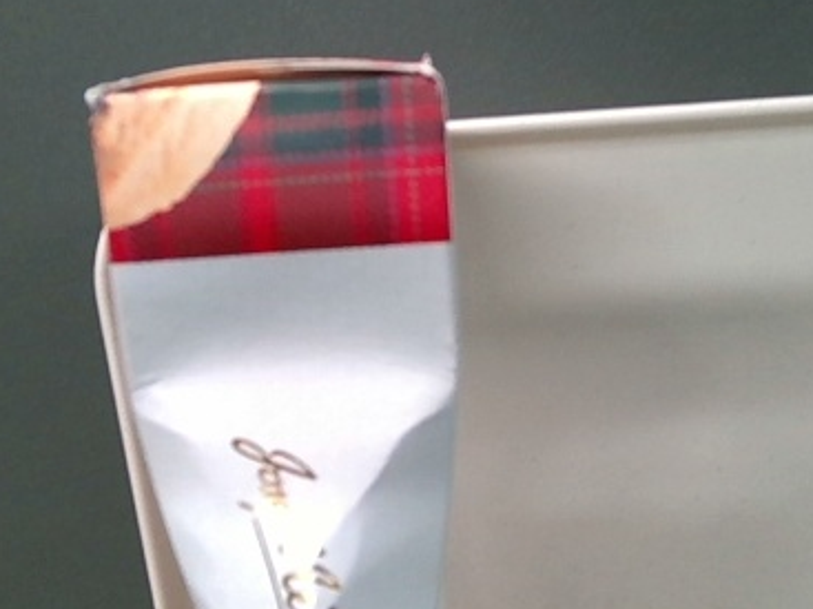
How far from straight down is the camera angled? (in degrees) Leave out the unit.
14
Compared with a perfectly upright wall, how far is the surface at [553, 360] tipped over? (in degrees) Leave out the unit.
89
